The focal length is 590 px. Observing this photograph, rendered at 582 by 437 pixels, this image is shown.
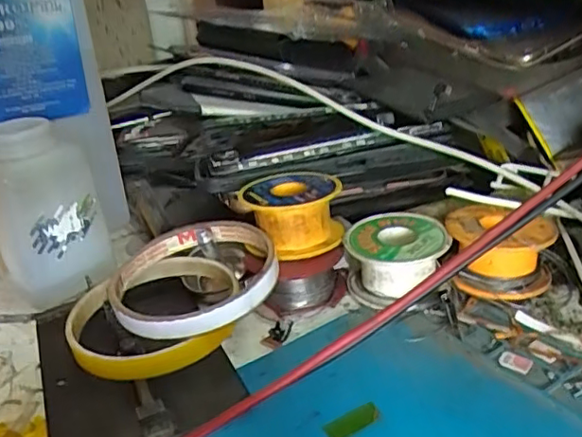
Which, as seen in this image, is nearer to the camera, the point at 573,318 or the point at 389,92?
the point at 573,318

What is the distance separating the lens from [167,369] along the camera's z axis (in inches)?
9.72

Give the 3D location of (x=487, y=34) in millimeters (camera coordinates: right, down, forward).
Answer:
(119, -111, 355)

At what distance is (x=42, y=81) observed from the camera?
35.5 cm

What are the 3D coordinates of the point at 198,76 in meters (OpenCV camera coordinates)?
(-0.065, -0.099, 0.408)

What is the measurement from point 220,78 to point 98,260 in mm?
157

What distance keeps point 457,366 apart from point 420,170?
0.142m

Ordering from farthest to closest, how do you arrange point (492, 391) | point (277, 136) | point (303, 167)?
point (277, 136)
point (303, 167)
point (492, 391)

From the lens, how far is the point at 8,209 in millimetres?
300

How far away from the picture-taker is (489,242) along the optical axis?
0.209 metres

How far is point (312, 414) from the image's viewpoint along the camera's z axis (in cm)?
23.4

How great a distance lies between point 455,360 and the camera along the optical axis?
25.4cm

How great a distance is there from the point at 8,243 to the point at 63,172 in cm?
5.0

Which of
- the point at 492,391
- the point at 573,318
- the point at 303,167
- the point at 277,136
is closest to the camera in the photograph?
the point at 492,391

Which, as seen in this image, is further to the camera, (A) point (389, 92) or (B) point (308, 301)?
(A) point (389, 92)

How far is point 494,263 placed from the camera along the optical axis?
284mm

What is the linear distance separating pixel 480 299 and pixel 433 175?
0.332 feet

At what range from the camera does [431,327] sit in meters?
0.275

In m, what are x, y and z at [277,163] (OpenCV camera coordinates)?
(-0.008, -0.031, 0.335)

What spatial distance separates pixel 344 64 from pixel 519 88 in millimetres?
116

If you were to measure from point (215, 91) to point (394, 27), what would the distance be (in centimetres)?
12.9

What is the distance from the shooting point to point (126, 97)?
0.445m

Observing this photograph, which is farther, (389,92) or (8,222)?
(389,92)
